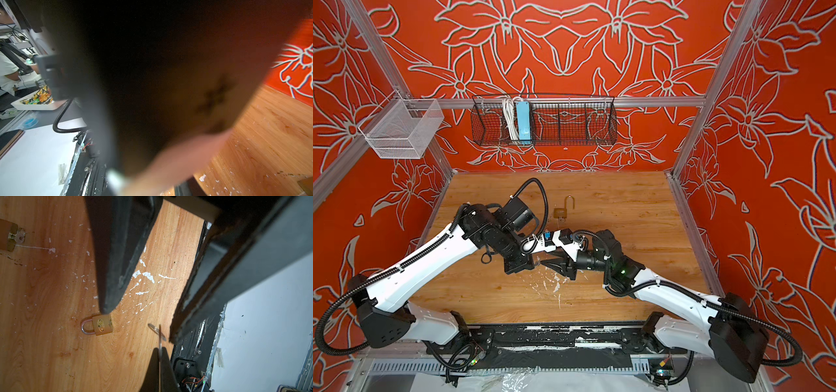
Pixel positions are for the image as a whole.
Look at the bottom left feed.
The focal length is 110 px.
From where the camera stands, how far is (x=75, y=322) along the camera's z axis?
280 millimetres

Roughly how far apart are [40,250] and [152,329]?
0.322 m

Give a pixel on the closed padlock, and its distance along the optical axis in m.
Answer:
[102,325], 0.274 m

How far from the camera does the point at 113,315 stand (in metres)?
0.292

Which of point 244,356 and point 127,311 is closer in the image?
point 127,311

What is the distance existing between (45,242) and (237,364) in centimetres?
62.7

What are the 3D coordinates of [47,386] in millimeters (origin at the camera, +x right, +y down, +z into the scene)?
(-292, 235, 287)

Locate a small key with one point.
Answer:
(19, 235)

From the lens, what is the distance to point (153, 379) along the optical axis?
6.3 cm

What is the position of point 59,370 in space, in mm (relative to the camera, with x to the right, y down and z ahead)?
(-262, 196, 287)

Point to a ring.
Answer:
(155,330)

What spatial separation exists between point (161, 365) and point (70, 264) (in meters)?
0.307

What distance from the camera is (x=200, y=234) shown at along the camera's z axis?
30.0 centimetres

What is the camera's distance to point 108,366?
0.305 meters

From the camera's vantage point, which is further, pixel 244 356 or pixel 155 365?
pixel 244 356

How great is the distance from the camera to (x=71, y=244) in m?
0.261

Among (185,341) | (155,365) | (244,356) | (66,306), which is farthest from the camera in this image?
(244,356)

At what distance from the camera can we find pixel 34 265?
25.5 cm

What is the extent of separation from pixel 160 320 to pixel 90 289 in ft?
0.656

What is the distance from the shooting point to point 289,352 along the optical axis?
391 millimetres
